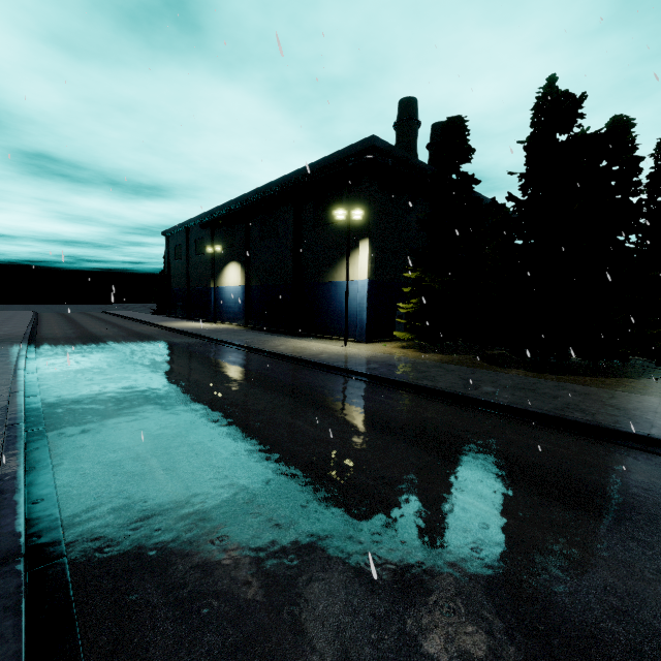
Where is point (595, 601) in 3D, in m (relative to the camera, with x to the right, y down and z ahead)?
(3.11, 3.18, 3.88)

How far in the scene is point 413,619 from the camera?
3.62 m

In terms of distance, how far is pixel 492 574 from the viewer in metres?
4.24

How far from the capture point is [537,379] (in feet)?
47.3

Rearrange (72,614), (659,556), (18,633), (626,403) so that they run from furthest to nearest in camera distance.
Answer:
(626,403)
(659,556)
(72,614)
(18,633)

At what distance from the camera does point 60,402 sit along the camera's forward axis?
10.8m

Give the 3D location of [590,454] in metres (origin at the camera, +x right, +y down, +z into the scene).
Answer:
(6.08, 2.92, 7.74)

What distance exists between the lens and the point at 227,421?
9.38 m

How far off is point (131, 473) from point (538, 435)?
9.78m

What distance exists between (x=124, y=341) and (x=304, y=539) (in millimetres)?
26713

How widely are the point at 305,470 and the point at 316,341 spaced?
2164cm

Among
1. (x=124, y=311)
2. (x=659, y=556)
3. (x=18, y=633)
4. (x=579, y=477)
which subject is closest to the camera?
(x=18, y=633)

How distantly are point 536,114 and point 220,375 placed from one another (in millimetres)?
22667

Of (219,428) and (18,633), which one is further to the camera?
(219,428)

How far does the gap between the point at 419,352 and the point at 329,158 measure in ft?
59.9

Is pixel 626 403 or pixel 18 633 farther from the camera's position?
pixel 626 403

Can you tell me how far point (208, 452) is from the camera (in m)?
7.45

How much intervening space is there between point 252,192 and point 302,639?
40270mm

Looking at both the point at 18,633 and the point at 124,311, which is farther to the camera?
the point at 124,311

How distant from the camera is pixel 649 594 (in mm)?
3994

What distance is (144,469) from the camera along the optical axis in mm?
6676

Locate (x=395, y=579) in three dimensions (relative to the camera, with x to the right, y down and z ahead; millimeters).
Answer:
(806, 3116, 4129)

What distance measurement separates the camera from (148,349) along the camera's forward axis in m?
22.2
